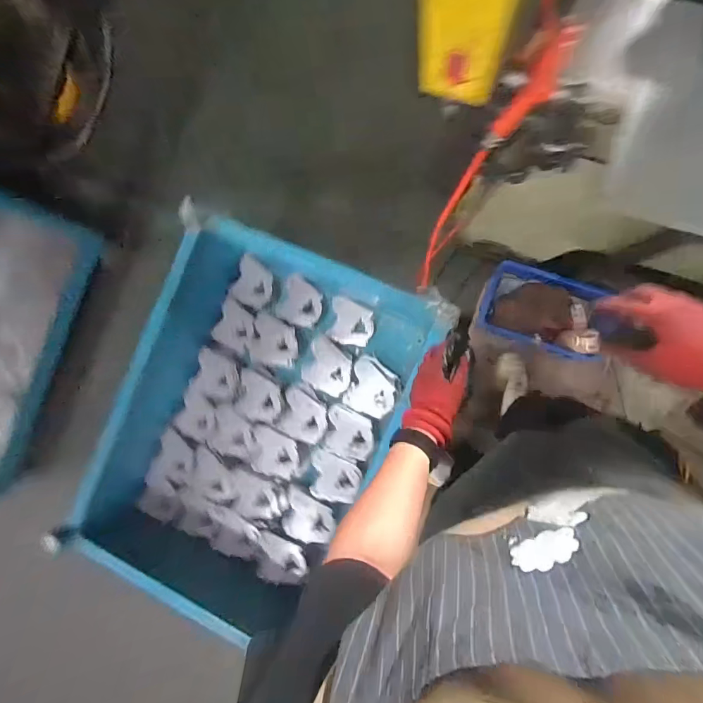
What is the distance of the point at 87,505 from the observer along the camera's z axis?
1091 mm

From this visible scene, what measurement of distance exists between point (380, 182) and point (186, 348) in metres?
0.928

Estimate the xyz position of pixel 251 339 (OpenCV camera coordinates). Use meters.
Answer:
(-0.311, -0.037, 1.294)

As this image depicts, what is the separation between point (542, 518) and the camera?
1.005 ft

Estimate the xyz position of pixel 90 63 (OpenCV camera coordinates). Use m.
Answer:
(-1.062, -1.174, 1.683)

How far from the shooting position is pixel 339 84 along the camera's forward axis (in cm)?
144.5

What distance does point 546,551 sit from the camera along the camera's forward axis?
0.889 feet

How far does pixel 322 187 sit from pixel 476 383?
92.0cm

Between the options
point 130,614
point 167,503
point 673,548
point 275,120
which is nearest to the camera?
point 673,548

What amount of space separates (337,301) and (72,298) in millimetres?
1088

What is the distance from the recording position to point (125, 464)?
116.3 centimetres

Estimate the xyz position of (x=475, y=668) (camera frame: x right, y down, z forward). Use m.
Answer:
(0.058, 0.148, 0.195)

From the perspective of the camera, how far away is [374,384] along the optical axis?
1224mm

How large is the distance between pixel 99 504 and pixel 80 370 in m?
0.839

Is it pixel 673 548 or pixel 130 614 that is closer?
pixel 673 548

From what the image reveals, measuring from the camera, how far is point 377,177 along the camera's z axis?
61.31 inches

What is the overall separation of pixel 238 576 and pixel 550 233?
4.562ft

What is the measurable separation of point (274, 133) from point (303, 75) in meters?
0.209

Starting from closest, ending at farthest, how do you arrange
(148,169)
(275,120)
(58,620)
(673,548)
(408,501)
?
(673,548) → (408,501) → (58,620) → (275,120) → (148,169)

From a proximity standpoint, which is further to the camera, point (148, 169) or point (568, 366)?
point (148, 169)

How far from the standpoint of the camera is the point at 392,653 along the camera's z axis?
0.809 feet

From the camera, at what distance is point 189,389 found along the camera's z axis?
1.320m

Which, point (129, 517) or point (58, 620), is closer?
point (58, 620)
